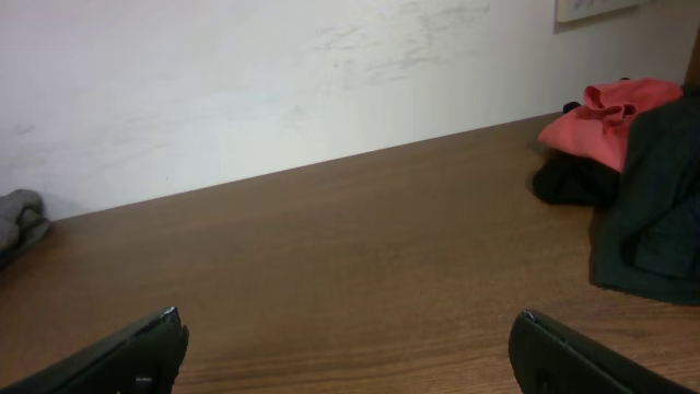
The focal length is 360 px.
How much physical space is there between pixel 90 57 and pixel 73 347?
1.395ft

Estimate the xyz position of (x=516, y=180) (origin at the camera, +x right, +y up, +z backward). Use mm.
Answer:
(215, 20, -447)

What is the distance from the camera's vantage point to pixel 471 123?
60.8cm

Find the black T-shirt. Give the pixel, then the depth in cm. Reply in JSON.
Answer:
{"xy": [656, 208], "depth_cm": 32.7}

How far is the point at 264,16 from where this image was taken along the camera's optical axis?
521mm

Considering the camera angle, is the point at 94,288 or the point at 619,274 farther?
the point at 94,288

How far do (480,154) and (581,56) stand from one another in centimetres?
24.2

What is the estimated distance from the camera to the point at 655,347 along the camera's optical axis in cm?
23.6

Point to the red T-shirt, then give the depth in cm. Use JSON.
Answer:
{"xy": [613, 118], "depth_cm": 40.8}

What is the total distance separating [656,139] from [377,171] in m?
0.332

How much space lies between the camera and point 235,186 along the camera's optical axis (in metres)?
0.624

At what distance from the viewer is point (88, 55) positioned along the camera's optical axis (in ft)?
1.770

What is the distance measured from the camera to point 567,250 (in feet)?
1.074

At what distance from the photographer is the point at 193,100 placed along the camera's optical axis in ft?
1.891

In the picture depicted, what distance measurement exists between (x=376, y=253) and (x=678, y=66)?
60.8cm

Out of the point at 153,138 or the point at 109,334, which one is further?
the point at 153,138

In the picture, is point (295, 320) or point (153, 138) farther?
point (153, 138)

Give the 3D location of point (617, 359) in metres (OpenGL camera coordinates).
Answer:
(0.050, -0.030, -0.065)

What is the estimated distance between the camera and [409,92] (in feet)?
1.903

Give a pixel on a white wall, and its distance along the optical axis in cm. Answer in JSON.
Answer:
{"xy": [273, 78], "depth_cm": 56.4}
